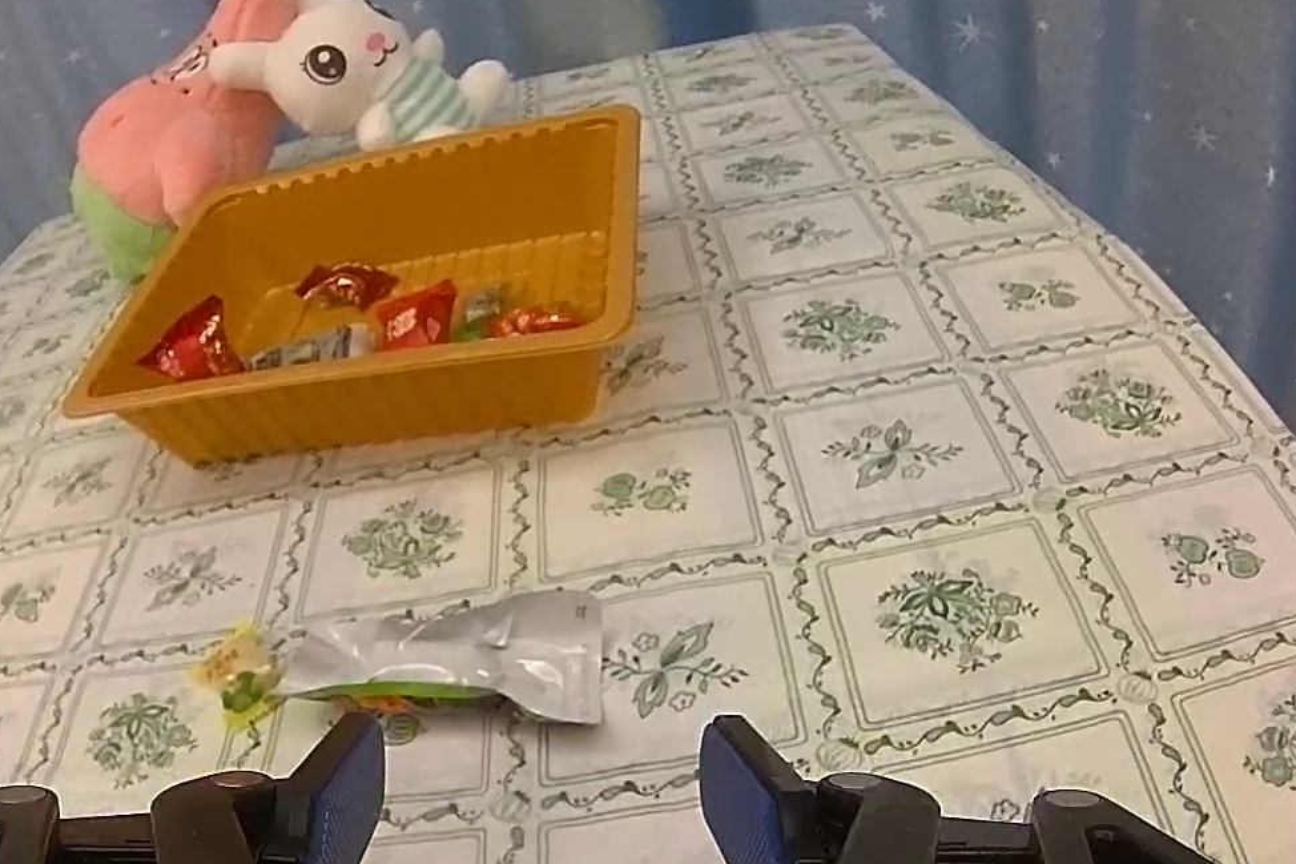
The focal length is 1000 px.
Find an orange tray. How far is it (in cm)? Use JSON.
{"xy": [413, 410], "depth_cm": 42.8}
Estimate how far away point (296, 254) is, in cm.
57.5
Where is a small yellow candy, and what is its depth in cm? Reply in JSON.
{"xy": [236, 676], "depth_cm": 35.1}
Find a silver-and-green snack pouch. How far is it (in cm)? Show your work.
Pixel: (473, 659)
Opposite edges: (301, 634), (602, 660)
Span in the image = √((602 - 301)² + (660 - 634)²) = 302 px
Physical span ≈ 10.6 cm
Distance = focal length × physical span / span in the image = 1000 × 10.6 / 302 = 35.1 cm
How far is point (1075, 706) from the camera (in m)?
0.269
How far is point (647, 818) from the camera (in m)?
0.284
